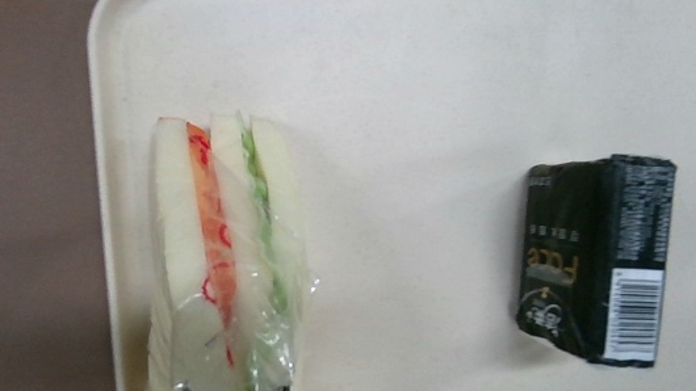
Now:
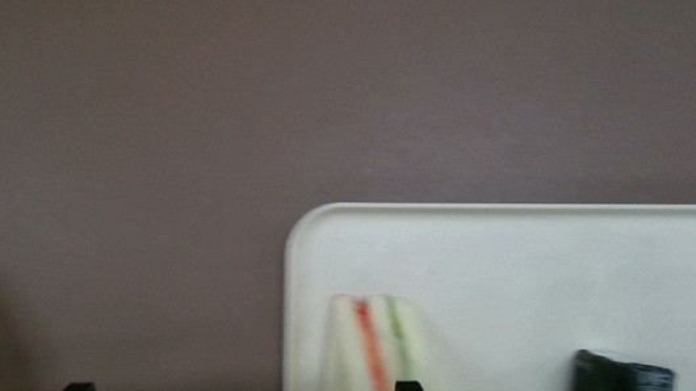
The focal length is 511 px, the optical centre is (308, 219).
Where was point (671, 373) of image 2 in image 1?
[672, 165]
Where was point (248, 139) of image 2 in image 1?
out of view
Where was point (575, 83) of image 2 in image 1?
out of view
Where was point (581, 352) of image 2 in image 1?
[537, 168]
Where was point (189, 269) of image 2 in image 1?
out of view
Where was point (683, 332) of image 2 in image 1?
[671, 131]
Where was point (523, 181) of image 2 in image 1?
out of view
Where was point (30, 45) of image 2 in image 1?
out of view
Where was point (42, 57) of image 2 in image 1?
out of view
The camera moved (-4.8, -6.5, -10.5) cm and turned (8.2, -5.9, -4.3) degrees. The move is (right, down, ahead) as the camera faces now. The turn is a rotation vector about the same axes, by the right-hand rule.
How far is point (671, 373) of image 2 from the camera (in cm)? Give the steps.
Match in image 1: (672, 165)
Lens distortion: small
With the camera's turn undone = (672, 165) rotated by (-8.2, 5.9, 4.3) degrees = (758, 269)
Disparity in y = 269 - 373 = -104 px
Pixels from centre = 269 - 219 = 50 px
Depth = (focal length * move down - pixels from centre * move ahead) / disparity = (511 * (-6.5) - 50 * (-10.5)) / (-104) = (-3321.5 - (-525)) / (-104) = -2796.5 / (-104) = 26.9 cm
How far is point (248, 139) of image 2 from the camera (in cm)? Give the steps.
Match in image 1: out of view, so can't triangulate
Depth: about 33.7 cm
